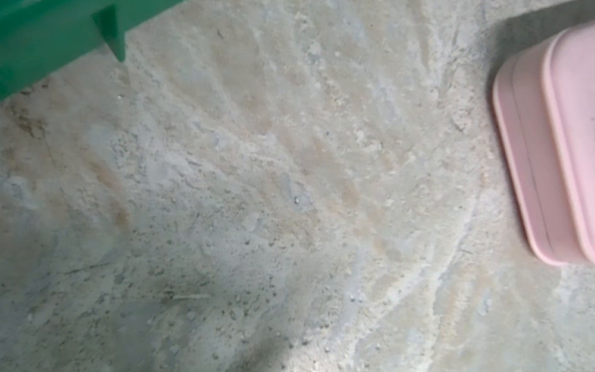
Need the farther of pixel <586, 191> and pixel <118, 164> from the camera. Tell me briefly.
The farther one is pixel <586, 191>.

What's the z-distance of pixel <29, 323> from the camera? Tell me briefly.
I'd say 11.1 cm.

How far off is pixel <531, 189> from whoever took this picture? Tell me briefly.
It's roughly 17.4 cm from the lens.

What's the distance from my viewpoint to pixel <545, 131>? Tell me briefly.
Somewhere near 16.2 cm.

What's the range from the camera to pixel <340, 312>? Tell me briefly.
Roughly 14.8 cm from the viewpoint.

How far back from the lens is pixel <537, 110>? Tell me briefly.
16.3 cm or so.

